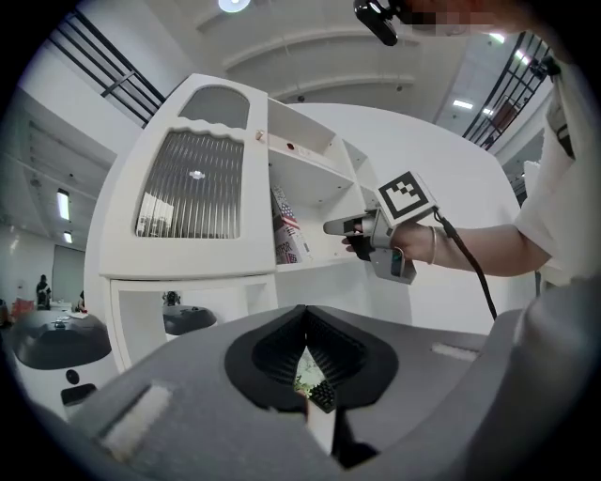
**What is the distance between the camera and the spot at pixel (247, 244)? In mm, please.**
236 mm

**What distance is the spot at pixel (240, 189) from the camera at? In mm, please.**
259 mm

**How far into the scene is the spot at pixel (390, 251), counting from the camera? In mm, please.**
195 mm

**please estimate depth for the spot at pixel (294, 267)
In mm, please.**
296 mm

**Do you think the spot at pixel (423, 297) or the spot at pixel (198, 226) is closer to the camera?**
The spot at pixel (198, 226)

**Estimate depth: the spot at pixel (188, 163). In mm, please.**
211 mm

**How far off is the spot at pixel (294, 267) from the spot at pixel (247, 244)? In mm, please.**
111 mm

